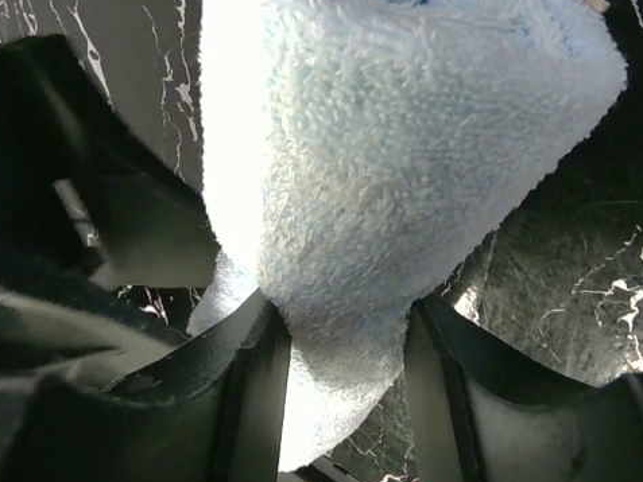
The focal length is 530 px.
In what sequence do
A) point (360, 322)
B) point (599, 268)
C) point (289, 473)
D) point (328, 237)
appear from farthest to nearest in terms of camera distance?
1. point (289, 473)
2. point (599, 268)
3. point (360, 322)
4. point (328, 237)

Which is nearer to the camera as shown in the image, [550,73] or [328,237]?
[550,73]

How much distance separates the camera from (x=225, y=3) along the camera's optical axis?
0.256 feet

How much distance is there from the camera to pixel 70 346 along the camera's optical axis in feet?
0.52

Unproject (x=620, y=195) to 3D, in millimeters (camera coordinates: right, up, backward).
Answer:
(78, 12, -132)

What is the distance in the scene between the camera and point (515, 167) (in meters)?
0.09

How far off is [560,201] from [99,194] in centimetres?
15.8

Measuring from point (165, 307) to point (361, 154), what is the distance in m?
0.29

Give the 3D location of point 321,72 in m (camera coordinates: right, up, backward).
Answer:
(0.000, 0.024, -0.075)

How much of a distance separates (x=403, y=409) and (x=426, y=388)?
0.15m

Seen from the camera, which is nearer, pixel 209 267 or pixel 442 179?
pixel 442 179

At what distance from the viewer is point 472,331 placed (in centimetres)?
9.8

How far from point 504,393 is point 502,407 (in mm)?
12

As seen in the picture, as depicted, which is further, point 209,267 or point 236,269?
point 209,267

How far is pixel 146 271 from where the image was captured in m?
0.22

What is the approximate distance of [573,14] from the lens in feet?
0.28

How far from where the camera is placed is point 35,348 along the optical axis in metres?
0.16

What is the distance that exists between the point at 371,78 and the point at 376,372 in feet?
0.28

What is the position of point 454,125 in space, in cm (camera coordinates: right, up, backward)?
(2.0, 1.7, -7.8)

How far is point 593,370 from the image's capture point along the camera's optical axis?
163 mm

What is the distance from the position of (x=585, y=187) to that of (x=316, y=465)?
0.25 meters

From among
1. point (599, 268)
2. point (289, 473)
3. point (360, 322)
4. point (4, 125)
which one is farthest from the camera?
point (289, 473)

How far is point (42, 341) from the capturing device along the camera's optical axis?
0.526 feet
